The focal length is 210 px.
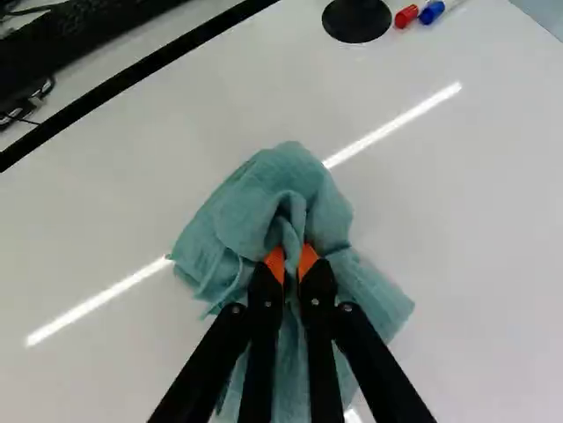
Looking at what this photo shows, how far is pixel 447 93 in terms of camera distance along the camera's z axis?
0.237 metres

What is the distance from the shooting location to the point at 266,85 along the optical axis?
0.263 metres

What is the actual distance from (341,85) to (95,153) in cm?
32.0

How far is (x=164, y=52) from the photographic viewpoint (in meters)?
0.295

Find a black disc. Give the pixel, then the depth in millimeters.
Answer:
(356,20), 271 millimeters

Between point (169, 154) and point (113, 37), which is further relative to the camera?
point (113, 37)

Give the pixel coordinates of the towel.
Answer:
(287, 189)

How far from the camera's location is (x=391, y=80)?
248 mm

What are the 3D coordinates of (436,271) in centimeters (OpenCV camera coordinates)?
(13.9, 5.0, 19.6)

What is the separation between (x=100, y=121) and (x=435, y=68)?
0.431m

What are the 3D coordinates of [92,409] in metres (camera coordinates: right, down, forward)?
(-0.191, 0.186, 0.194)

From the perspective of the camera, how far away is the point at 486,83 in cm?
23.6

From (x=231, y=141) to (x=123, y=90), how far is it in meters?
0.188

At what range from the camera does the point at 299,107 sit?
25.1 cm

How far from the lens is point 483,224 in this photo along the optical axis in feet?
0.660

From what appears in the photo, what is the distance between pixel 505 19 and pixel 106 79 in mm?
542

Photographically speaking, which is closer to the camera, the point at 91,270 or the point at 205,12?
the point at 91,270

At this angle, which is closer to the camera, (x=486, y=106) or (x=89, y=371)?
(x=89, y=371)

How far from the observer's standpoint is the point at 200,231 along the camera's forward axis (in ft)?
0.657
